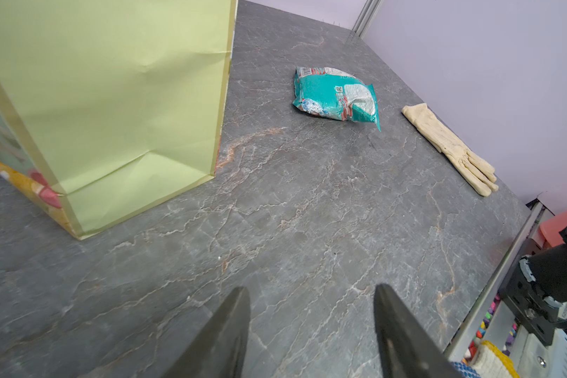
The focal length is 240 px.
shift to point the gripper at the teal packet at pixel x=332, y=95 (centimetres; count right and down as positive) = (4.5, -0.9)
fingertip advance needed to reach the teal packet at pixel x=332, y=95 (centimetres) = 33.1
